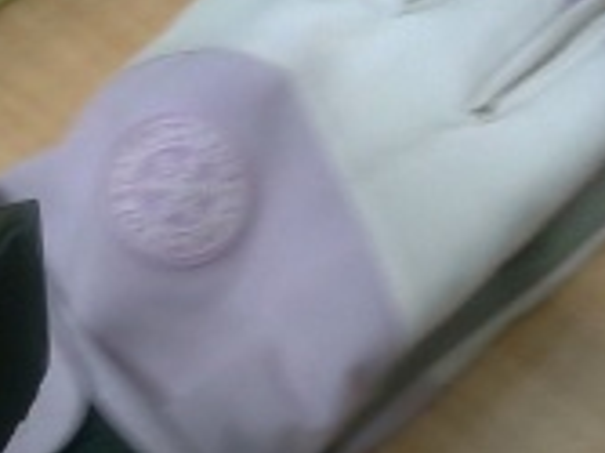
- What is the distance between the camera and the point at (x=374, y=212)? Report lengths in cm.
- Estimated at 15.2 cm.
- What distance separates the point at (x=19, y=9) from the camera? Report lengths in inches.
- The depth is 11.7 in.
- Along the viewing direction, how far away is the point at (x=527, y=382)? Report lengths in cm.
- The point at (x=527, y=382) sits about 19.8 cm away.
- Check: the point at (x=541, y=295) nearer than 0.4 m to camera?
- yes
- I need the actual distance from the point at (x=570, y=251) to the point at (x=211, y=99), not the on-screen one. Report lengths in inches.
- Just about 3.9 in.
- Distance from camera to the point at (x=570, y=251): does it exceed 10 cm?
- yes
